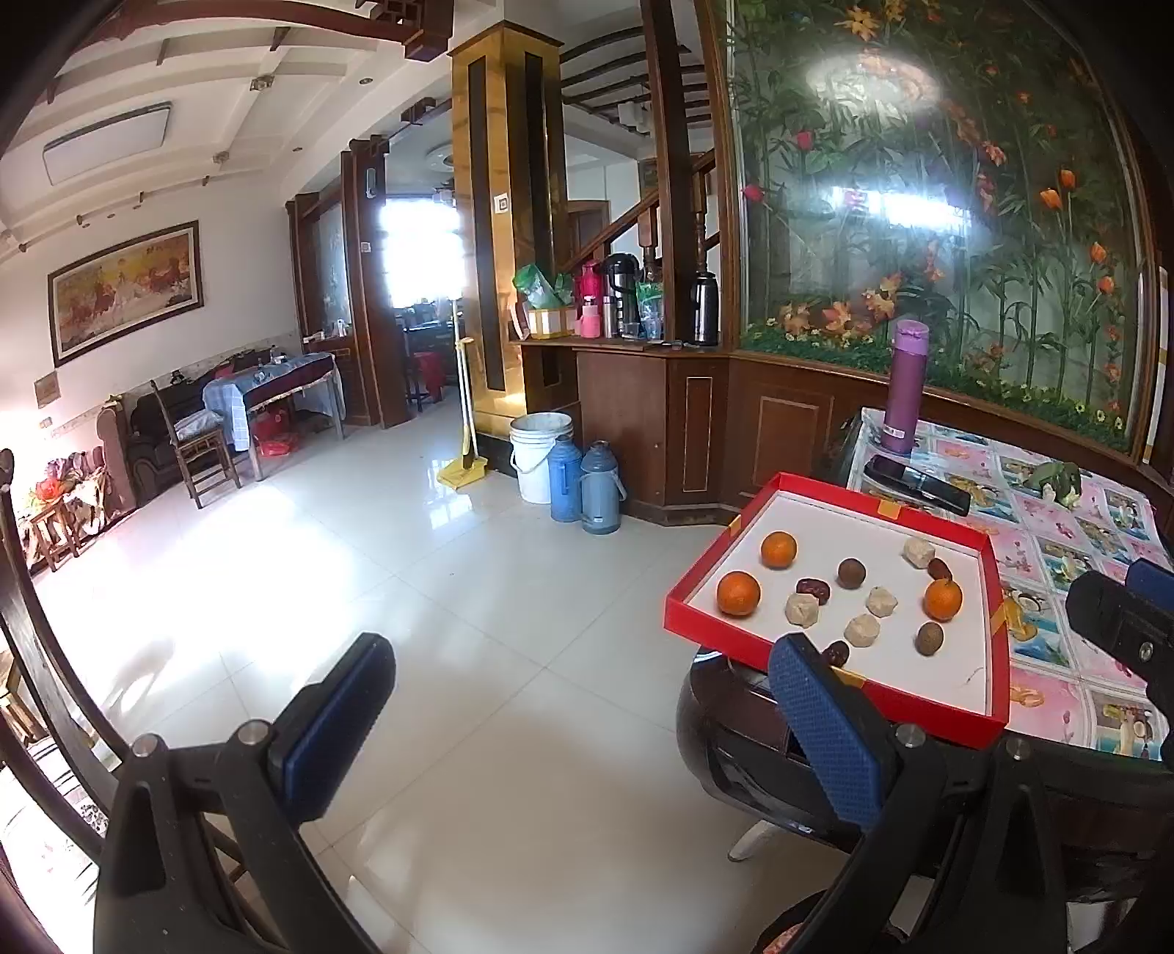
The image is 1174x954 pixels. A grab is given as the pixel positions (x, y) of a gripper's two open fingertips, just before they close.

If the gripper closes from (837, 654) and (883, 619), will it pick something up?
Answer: No

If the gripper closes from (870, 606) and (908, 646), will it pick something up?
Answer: No

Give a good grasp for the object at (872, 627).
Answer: [[849, 618], [876, 654]]

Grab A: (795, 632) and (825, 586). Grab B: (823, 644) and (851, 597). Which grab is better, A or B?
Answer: A

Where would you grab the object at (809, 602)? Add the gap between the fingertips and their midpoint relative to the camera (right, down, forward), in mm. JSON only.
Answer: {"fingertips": [[779, 594], [832, 616]], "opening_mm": 48, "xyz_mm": [173, 76, 310]}

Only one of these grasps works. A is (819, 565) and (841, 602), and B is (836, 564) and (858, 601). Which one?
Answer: B

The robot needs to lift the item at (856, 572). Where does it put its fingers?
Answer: [[814, 579], [882, 583]]

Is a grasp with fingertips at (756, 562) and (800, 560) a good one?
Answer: Yes

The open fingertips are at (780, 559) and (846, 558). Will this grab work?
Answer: No

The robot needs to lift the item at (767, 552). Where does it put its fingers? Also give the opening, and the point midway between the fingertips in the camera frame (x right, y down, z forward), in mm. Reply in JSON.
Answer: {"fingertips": [[740, 557], [810, 556]], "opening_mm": 67, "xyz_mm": [171, 44, 366]}

